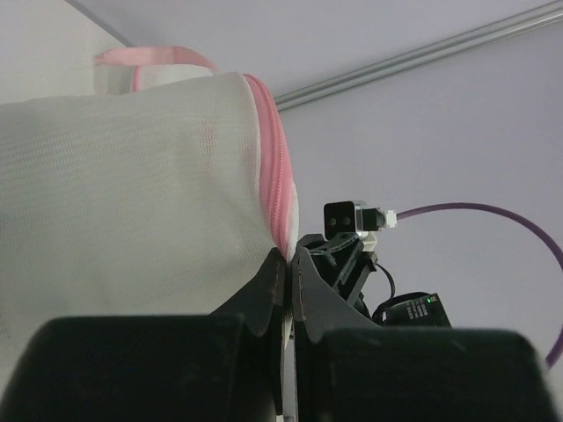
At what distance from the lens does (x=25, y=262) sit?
0.525ft

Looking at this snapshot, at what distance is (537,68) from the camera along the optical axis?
2.271ft

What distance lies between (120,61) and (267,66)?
32.3 cm

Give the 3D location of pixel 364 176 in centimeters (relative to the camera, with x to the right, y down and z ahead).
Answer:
(17.8, -8.0, 77.7)

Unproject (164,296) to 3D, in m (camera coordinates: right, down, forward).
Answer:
(-0.059, 0.041, 0.164)

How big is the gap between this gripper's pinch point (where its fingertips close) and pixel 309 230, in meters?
0.656

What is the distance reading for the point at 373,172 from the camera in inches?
30.41

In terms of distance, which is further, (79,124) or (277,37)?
(277,37)

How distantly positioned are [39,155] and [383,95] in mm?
751

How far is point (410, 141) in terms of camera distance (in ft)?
2.477

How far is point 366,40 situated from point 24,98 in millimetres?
591

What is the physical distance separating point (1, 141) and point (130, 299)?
9.1cm

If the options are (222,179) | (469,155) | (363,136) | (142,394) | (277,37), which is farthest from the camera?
(363,136)

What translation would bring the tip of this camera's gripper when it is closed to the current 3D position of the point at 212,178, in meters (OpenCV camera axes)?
(-0.034, -0.034, 0.004)

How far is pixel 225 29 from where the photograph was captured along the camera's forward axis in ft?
1.885

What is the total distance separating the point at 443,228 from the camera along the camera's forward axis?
0.720m

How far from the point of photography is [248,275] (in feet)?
0.507

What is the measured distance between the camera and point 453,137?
2.389 feet

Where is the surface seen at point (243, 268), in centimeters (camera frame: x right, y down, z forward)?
(-1.9, 2.6, 15.5)

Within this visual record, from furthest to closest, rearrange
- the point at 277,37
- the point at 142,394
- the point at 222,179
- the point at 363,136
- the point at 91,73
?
1. the point at 363,136
2. the point at 277,37
3. the point at 91,73
4. the point at 222,179
5. the point at 142,394

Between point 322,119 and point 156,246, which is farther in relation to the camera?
point 322,119

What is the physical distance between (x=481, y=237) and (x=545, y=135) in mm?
237

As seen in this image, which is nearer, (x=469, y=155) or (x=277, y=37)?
(x=277, y=37)

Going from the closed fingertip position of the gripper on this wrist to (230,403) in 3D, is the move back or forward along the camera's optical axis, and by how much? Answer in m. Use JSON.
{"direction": "back", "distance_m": 0.115}

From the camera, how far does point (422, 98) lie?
2.476 feet

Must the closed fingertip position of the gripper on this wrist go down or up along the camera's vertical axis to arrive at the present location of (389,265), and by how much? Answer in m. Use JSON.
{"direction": "down", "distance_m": 0.099}

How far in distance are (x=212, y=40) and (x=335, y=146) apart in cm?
35.3
